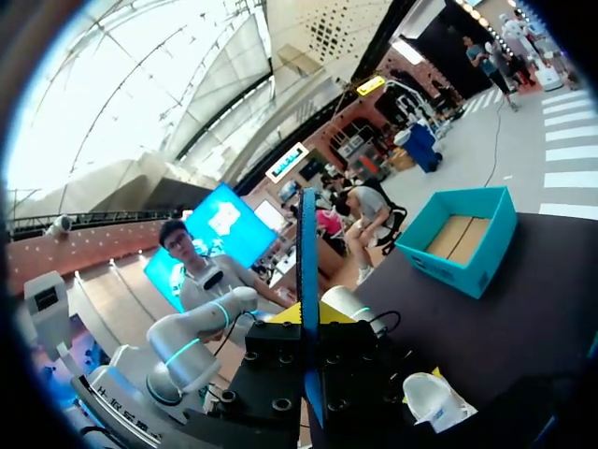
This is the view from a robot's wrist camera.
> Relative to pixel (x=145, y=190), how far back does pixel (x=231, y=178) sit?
2.28 m
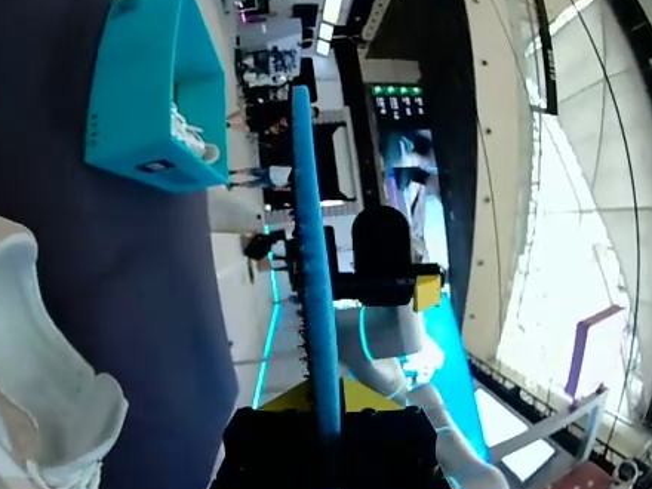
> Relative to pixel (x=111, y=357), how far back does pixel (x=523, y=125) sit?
4.40 m
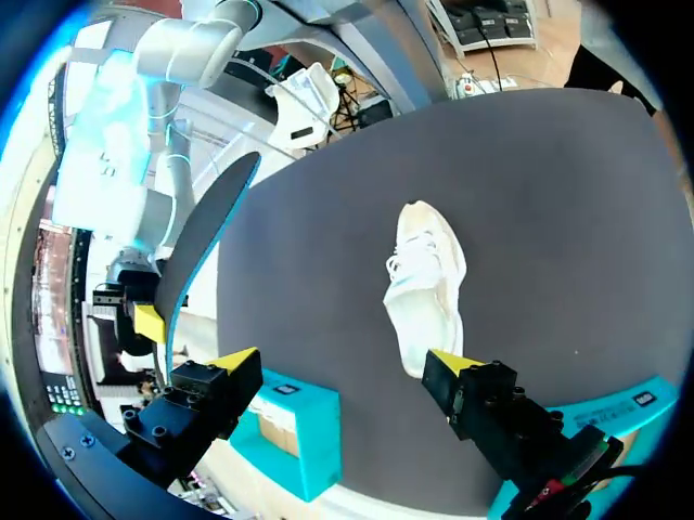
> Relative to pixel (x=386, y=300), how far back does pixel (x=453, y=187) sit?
0.11 m
